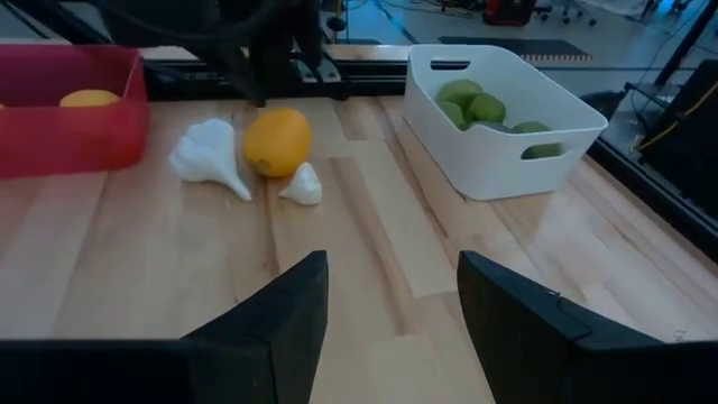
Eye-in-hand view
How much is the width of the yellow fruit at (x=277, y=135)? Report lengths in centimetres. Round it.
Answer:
About 6 centimetres.
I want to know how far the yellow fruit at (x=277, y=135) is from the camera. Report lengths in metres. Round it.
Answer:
About 0.32 metres.
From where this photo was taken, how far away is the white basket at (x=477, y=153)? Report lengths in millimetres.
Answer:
About 324 millimetres.
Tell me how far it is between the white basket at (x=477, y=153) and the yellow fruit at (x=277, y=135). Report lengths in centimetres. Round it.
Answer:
About 18 centimetres.
